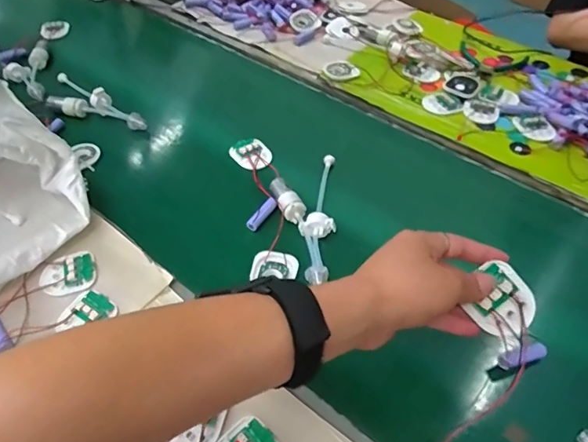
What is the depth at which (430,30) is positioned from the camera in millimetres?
890

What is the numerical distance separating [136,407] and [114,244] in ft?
1.132

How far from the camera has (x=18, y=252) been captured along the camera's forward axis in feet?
1.537

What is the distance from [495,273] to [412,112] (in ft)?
1.258

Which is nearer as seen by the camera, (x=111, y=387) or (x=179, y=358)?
(x=111, y=387)

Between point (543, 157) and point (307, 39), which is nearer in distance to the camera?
point (543, 157)

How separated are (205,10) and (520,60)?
1.963 feet

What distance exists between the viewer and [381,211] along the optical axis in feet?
2.162

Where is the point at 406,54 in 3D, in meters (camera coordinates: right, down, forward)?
(0.191, -0.284, 0.803)

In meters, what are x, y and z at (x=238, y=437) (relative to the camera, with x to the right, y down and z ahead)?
(-0.046, 0.176, 0.379)

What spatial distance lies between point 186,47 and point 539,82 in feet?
2.508

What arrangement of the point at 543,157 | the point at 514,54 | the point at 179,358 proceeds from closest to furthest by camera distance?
the point at 179,358 < the point at 543,157 < the point at 514,54

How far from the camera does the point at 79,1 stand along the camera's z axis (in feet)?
3.495

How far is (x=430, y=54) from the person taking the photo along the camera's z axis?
0.805 m

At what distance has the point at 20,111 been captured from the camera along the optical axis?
50.5 centimetres

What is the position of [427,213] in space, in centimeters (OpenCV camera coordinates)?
(18.5, -1.1, 66.1)

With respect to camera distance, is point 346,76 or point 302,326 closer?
point 302,326

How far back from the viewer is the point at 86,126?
70.5cm

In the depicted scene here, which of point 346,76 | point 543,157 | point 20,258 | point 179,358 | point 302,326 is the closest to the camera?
point 179,358

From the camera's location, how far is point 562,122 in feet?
2.276

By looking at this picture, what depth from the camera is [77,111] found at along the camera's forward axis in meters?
0.695

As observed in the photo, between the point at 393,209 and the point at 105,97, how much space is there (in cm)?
46.4

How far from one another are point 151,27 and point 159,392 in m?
1.126
